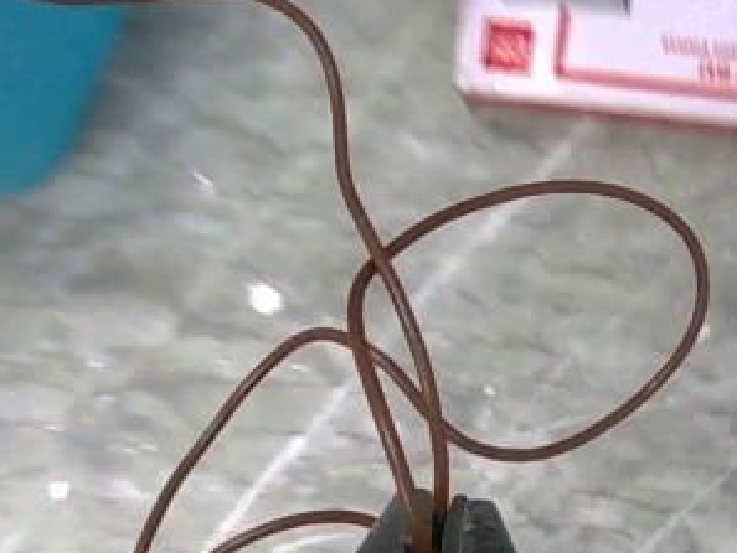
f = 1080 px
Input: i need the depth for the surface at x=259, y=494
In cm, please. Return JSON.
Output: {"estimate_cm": 25.0}
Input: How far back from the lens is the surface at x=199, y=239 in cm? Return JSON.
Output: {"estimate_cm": 25.5}
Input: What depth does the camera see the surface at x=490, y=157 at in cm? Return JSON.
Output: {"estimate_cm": 24.0}
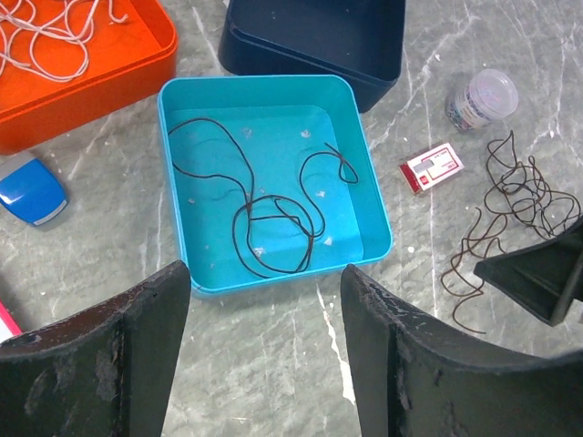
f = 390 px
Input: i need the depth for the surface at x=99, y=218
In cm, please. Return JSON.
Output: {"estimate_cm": 33.4}
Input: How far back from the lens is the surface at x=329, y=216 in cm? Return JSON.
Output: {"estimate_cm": 40.2}
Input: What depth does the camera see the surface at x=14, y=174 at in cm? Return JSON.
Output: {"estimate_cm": 30.1}
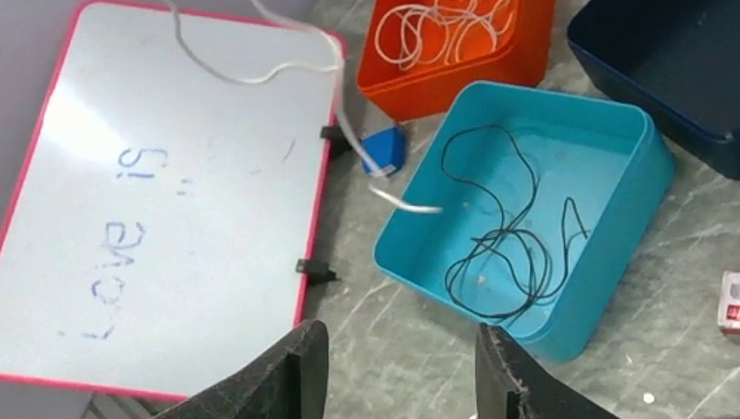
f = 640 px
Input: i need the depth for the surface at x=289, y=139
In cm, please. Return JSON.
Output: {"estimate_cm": 69.2}
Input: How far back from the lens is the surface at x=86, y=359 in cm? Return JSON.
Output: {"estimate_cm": 60.5}
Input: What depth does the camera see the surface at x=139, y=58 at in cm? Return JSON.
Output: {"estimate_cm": 72.3}
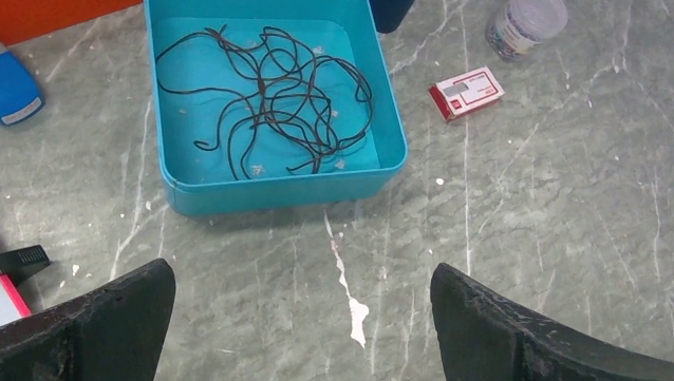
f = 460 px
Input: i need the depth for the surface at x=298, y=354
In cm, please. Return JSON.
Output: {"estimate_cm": 33.6}
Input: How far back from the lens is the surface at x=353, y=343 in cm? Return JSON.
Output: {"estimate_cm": 35.0}
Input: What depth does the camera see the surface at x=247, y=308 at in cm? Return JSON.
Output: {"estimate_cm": 33.7}
